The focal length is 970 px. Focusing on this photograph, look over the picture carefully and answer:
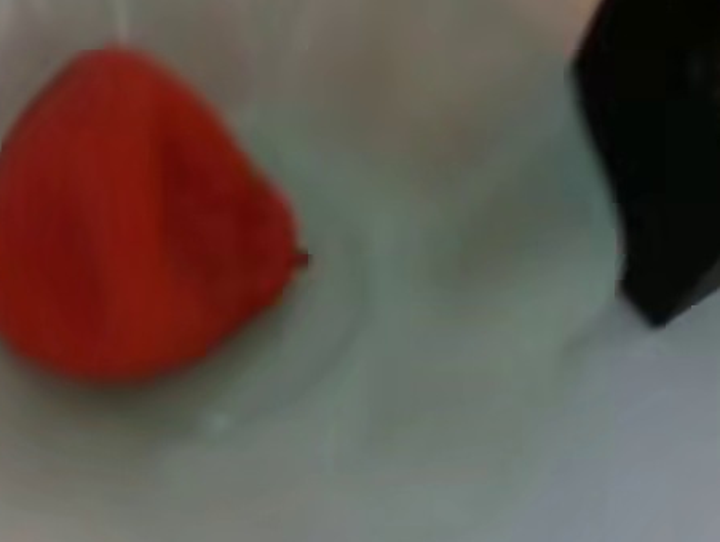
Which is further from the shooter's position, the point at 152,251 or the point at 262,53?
the point at 262,53

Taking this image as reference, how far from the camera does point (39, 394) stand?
26.5cm

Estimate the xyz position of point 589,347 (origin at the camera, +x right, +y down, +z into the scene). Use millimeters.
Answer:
(70, 23, 294)

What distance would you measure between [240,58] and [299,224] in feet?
0.197

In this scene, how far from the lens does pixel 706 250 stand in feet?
0.883

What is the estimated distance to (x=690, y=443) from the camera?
282 mm

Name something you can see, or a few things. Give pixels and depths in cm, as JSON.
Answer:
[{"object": "plate", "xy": [458, 247], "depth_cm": 29.2}]

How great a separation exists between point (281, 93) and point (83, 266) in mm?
107

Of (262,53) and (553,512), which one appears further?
(262,53)

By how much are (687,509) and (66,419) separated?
171 mm

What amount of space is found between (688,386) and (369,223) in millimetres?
108

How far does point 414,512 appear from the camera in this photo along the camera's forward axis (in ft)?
0.852

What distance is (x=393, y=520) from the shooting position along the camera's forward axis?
0.258 metres

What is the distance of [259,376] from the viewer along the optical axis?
27.7 centimetres

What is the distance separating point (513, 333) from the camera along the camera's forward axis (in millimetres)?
271

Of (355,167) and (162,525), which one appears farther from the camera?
(355,167)

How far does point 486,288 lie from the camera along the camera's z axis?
0.280m

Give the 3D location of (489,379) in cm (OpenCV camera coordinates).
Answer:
(3.6, 3.0, 26.9)
